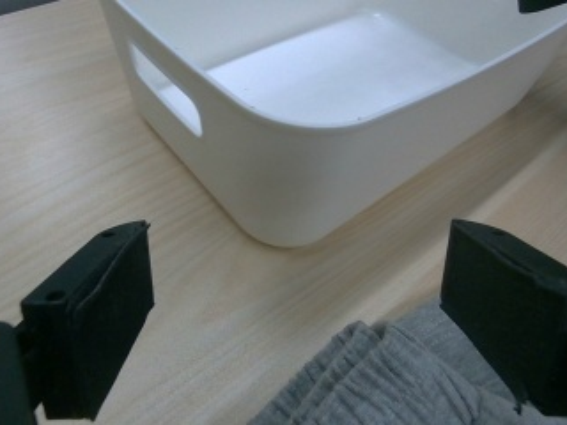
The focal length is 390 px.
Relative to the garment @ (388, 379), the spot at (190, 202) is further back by 90 mm.
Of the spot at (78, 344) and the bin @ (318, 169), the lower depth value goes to the spot at (78, 344).
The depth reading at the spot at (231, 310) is 190 mm.
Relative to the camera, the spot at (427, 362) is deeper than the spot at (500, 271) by 63 mm.
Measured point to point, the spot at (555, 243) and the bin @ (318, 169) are 172 mm apart.
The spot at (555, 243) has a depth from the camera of 233 mm.
